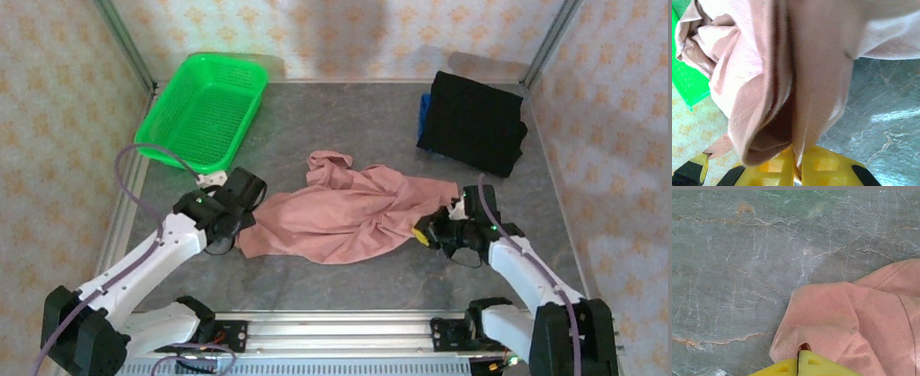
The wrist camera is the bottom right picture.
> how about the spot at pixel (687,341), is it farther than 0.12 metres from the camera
Yes
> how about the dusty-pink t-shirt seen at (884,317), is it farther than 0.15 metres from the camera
Yes
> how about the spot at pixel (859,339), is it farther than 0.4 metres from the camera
No
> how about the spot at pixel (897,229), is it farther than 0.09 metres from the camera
Yes
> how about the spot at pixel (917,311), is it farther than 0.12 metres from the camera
Yes
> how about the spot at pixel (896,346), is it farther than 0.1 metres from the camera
Yes
